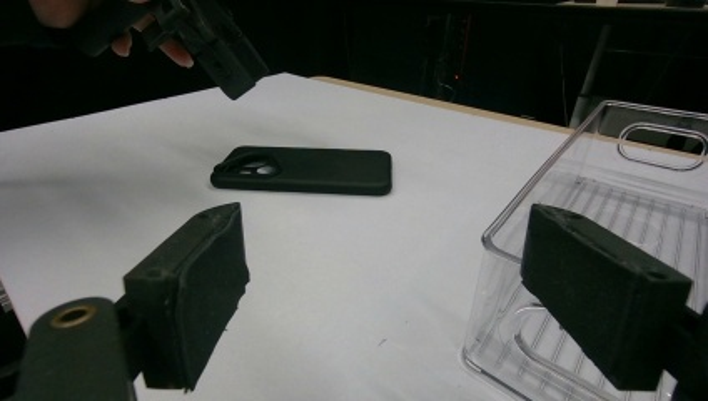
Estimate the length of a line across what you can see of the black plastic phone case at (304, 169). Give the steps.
Actual span ≈ 16.3 cm
Opposite edges: (216, 166), (390, 173)
Span in pixels = √((390 - 216)² + (173 - 166)²) = 174 px
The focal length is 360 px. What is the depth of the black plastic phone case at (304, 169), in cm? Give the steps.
Depth = focal length × actual span / span in pixels = 360 × 16.3 / 174 = 33.7 cm
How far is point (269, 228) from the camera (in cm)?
27.6
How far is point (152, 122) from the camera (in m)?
0.472
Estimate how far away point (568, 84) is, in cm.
163.7
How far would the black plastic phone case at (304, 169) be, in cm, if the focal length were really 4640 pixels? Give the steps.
Depth = focal length × actual span / span in pixels = 4640 × 16.3 / 174 = 434.7 cm
